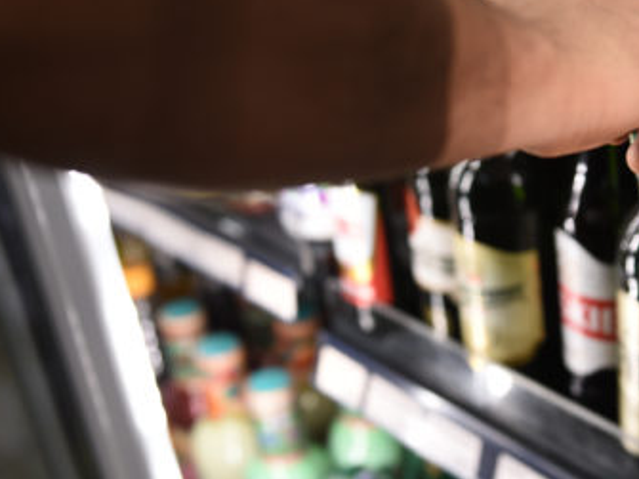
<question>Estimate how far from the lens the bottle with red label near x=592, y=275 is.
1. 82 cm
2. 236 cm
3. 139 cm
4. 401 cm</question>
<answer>1. 82 cm</answer>
